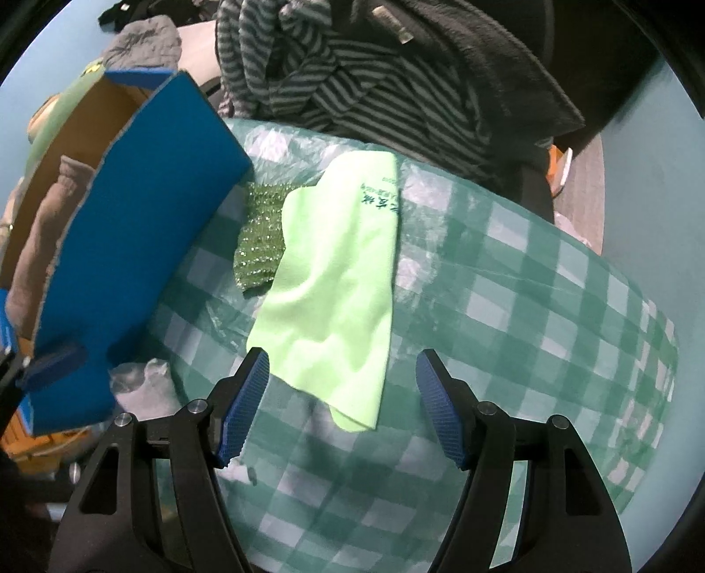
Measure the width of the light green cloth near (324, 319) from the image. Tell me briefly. Something like 7.5 cm.
